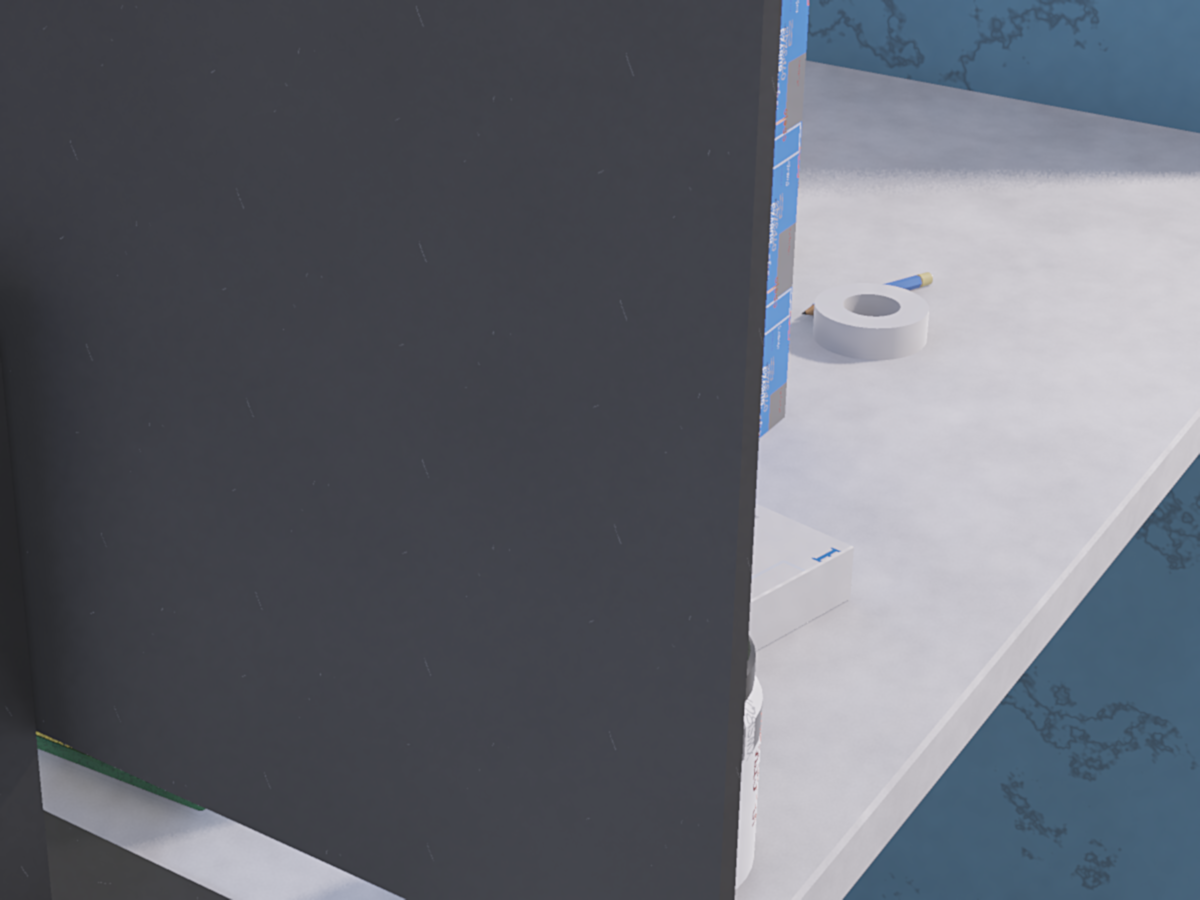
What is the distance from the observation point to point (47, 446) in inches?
29.42

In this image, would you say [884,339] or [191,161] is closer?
[191,161]

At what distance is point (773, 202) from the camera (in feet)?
4.051

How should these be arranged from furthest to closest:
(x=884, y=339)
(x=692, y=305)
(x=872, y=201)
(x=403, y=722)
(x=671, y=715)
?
(x=872, y=201)
(x=884, y=339)
(x=403, y=722)
(x=671, y=715)
(x=692, y=305)

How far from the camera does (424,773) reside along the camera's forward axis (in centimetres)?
70.3

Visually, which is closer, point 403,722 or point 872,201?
point 403,722

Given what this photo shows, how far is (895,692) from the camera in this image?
107.6 cm

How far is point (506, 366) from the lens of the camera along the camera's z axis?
0.631 m

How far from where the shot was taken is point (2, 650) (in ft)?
2.549

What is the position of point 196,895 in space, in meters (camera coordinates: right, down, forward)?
(-0.147, 0.162, 0.923)

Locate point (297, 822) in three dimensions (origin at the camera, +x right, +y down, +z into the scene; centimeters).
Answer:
(-8.9, 10.9, 74.3)

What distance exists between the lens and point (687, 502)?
2.010ft

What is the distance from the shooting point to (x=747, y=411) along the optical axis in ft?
1.950

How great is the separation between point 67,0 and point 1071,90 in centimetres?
119.1

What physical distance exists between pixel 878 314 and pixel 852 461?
0.172 m

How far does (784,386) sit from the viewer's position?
4.274 feet

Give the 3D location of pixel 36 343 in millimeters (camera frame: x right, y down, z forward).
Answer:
(-163, -31, 733)

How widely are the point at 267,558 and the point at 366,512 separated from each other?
0.045 m

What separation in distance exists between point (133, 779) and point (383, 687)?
33.0 cm

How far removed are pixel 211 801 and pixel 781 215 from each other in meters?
0.570

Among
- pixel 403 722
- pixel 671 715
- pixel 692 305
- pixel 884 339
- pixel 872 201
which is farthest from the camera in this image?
pixel 872 201

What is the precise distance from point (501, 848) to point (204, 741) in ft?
0.362
